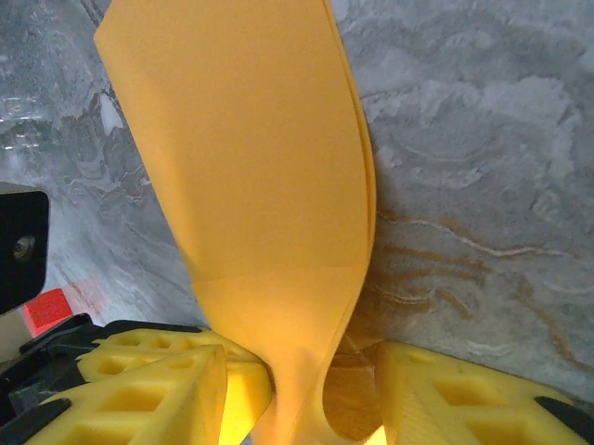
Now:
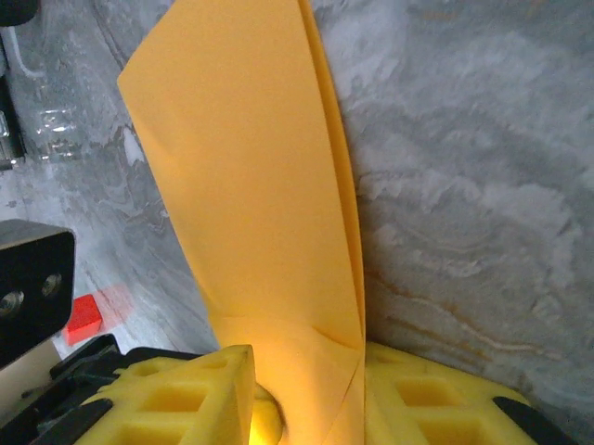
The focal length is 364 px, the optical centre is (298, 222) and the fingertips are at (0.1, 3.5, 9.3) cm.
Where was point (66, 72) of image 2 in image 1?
[35, 43]
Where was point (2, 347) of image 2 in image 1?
out of view
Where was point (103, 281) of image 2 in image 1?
[74, 271]
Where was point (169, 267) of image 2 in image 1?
[149, 240]
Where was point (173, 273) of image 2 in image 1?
[153, 245]
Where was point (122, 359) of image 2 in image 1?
[100, 331]
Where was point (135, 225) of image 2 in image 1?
[112, 200]
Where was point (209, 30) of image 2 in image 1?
out of view
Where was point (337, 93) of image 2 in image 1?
[333, 16]
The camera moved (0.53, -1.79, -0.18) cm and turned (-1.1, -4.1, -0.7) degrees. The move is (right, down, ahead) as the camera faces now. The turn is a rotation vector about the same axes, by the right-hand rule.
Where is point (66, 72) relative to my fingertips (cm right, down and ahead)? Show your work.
Same point in image 1: (35, 43)
Lens distortion: small
Corrected for the turn = (35, 43) rotated by (1.1, 4.1, 0.7) degrees = (73, 40)
Shift in y = 40 - 72 = -32 px
Pixels from centre = 40 - 222 = -182 px
Depth = (focal length × move down - pixels from centre × move ahead) / shift = (364 × (-1.79) - (-182) × (-0.18)) / (-32) = (-651.56 - 32.76) / (-32) = -684.32 / (-32) = 21.4 cm
Right of the camera ≈ -13.8 cm
Down from the camera ≈ -9.0 cm
Offset = (right, down, depth) - fingertips = (-13.8, -9.0, 21.4) - (0.1, 3.5, 9.3) = (-13.9, -12.5, 12.1) cm
If I closed now, would that point be between the fingertips? no
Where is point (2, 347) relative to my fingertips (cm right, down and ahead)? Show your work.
Same point in image 1: out of view, so can't triangulate
Depth by eye ≈ 11.6 cm
Right of the camera ≈ -9.6 cm
Down from the camera ≈ 4.0 cm
Offset = (right, down, depth) - fingertips = (-9.6, 4.0, 11.6) - (0.1, 3.5, 9.3) = (-9.7, 0.5, 2.3) cm
If I closed now, would that point be between the fingertips? no
